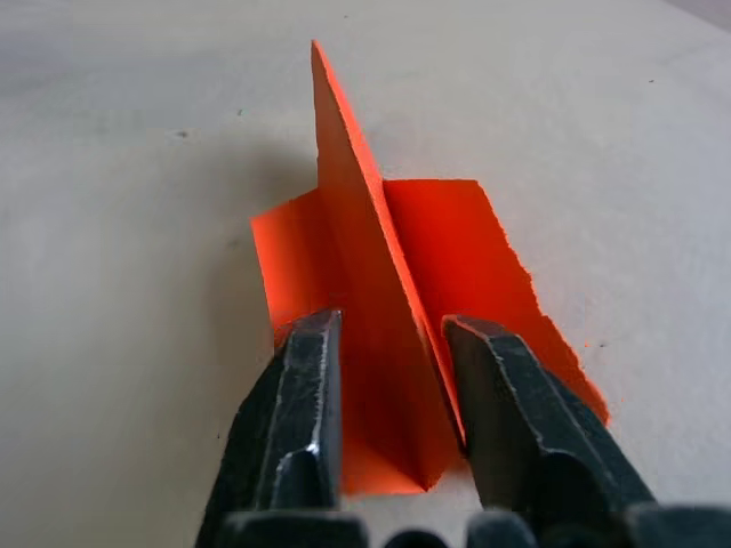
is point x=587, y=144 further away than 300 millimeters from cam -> No.
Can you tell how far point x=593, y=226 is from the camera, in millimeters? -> The camera is 160 millimeters from point x=593, y=226.
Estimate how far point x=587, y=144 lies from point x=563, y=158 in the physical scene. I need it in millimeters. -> ~15 millimeters
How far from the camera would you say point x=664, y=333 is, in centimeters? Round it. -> It's about 13 centimeters away.
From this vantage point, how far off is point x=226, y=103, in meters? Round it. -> Somewhere near 0.20 meters.
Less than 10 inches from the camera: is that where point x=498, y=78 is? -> Yes.
